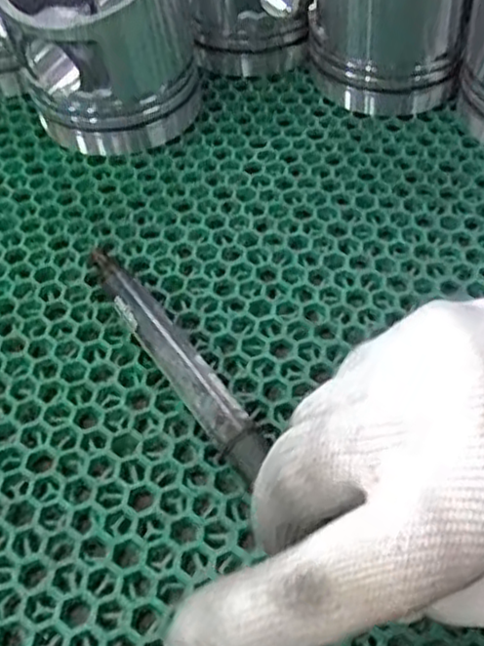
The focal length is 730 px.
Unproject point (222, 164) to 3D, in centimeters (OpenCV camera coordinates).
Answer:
(-0.9, -8.3, 38.4)

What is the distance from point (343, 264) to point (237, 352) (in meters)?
0.067

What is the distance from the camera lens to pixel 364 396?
175 millimetres

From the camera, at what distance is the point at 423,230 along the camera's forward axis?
1.121ft

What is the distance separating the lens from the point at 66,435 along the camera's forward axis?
29.3cm

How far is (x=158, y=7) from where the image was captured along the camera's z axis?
0.362 m

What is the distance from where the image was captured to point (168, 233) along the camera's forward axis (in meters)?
0.356

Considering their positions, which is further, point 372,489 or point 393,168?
point 393,168

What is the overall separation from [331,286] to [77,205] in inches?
5.41

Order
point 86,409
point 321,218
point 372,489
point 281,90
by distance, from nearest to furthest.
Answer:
point 372,489, point 86,409, point 321,218, point 281,90

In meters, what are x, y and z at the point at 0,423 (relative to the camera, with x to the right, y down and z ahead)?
(-0.094, 0.039, 0.300)

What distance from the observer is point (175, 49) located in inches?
15.11

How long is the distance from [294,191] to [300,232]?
1.18 inches

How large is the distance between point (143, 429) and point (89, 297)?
75 millimetres

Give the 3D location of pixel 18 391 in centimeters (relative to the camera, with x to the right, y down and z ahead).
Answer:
(-9.0, 2.8, 30.8)

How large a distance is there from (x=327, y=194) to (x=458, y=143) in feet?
0.263

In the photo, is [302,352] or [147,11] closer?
[302,352]

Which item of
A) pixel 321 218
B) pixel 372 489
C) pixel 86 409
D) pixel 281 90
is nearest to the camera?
pixel 372 489

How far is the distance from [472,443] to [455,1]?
11.02 inches

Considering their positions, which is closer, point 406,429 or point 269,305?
point 406,429

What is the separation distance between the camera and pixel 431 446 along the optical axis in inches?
6.16

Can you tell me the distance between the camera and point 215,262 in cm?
34.2

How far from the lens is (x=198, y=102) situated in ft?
1.385
